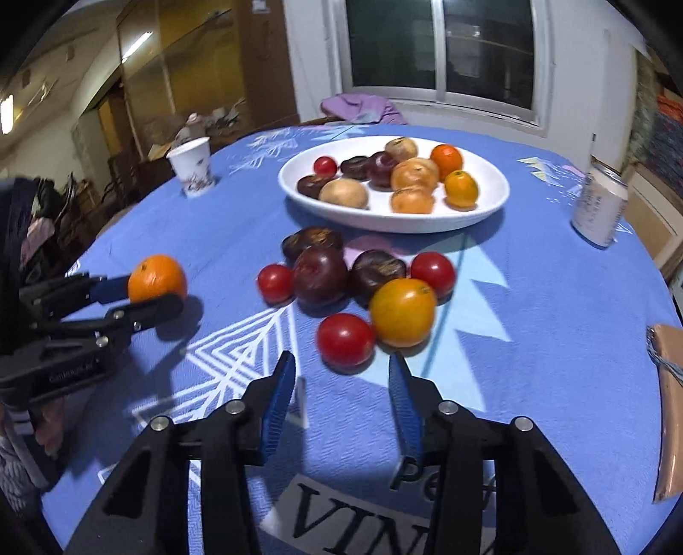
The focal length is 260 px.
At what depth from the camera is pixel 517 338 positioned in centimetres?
14.4

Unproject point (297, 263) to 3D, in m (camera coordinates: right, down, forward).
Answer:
(-0.029, -0.018, 0.164)

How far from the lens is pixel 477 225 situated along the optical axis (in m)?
0.23

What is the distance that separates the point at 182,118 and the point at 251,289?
201.9cm

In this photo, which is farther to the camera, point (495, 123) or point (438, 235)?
point (495, 123)

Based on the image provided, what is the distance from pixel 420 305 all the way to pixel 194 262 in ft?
0.70

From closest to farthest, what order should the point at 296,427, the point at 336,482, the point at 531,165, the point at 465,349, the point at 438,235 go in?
the point at 336,482 < the point at 296,427 < the point at 465,349 < the point at 438,235 < the point at 531,165

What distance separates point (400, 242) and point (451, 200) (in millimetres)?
76

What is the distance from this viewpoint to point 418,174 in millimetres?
225

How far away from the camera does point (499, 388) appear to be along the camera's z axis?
12.3 centimetres

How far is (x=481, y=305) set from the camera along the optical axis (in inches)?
6.54

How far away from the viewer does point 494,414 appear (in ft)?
0.37

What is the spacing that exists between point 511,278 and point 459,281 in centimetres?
4.9

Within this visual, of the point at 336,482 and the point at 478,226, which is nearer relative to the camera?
the point at 336,482

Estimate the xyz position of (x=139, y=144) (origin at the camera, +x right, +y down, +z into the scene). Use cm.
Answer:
(-151.8, -109.6, 128.2)

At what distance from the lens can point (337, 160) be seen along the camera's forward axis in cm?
33.7

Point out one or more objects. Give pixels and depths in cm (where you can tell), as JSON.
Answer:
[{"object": "red tomato", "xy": [346, 340], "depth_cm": 12.9}, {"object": "yellow-orange tomato", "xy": [404, 312], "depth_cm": 13.0}, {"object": "tan pouch", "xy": [670, 410]}, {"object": "dark plum", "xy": [320, 273], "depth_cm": 15.4}, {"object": "white oval plate", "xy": [397, 224], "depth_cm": 19.0}]

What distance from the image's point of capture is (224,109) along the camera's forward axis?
1.25m
